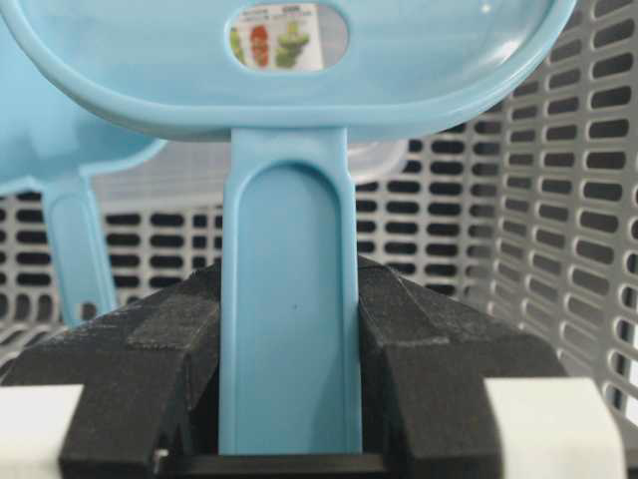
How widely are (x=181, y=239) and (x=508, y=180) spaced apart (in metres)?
0.222

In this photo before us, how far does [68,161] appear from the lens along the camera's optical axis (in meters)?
0.329

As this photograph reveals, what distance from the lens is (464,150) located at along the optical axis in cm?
43.2

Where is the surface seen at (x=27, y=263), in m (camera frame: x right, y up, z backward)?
(-0.189, -0.019, -0.427)

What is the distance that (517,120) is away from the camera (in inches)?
15.92

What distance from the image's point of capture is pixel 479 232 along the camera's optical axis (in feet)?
1.440

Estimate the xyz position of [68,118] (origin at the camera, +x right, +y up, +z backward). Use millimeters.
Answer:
(-128, 63, -340)

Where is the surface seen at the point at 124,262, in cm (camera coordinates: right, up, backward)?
(-12.5, -1.9, -43.1)

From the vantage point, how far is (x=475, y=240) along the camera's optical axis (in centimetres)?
43.8

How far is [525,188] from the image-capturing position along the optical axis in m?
0.395

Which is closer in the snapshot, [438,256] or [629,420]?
[629,420]

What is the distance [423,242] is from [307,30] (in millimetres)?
168

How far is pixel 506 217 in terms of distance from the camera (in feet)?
1.350

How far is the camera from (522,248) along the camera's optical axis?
39.3 cm

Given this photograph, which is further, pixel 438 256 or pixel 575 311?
pixel 438 256

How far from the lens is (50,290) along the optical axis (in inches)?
16.80

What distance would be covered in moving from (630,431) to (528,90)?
0.682 ft

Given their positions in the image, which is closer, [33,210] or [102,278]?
[102,278]

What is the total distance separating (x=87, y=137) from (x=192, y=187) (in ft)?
0.206

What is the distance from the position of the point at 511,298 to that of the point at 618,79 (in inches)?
6.02

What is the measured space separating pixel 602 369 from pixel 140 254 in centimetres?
28.8
